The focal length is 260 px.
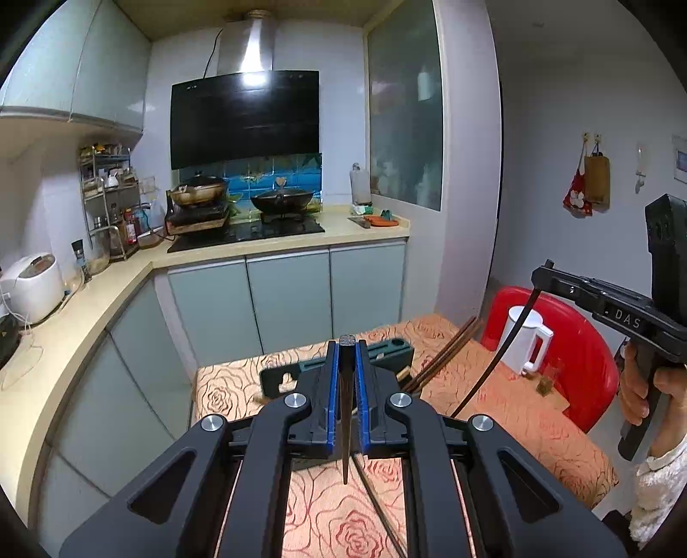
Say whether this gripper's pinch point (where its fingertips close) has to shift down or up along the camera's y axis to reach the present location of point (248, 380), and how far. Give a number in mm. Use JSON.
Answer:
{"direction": "down", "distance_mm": 166}

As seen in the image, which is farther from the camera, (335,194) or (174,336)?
(335,194)

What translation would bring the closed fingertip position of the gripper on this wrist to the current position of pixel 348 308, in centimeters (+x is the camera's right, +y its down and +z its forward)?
(2.9, 8.1, 117.1)

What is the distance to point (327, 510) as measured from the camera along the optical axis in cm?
26.6

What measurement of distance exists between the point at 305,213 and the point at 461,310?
103.2cm

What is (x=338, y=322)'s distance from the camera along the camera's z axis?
1317 mm

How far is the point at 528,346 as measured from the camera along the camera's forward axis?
709mm

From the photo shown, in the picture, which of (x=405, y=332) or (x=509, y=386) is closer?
(x=509, y=386)

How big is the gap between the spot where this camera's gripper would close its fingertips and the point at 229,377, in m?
0.480

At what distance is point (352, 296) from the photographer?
128.0 centimetres

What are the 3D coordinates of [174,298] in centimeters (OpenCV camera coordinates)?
(-75.2, 5.9, 100.6)

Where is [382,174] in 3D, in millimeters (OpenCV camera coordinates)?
(229, -636, 1422)

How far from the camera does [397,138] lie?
1.169m

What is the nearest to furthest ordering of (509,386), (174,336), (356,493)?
(356,493), (509,386), (174,336)

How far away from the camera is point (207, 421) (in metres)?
0.060

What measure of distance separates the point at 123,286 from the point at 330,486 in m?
0.870

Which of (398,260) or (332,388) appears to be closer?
(332,388)

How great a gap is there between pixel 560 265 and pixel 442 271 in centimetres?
136.0

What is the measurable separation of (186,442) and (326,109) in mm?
1704

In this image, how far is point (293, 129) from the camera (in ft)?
4.110

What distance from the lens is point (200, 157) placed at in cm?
115.4

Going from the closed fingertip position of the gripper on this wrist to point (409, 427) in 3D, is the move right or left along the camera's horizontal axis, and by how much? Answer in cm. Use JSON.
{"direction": "right", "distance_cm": 1.9}

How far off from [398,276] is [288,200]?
64.8 centimetres

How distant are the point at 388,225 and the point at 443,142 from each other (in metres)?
0.500

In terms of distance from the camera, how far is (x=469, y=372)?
0.510m

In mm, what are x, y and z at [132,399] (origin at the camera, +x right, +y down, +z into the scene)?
(-675, 368, 589)

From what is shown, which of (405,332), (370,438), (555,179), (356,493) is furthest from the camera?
(555,179)
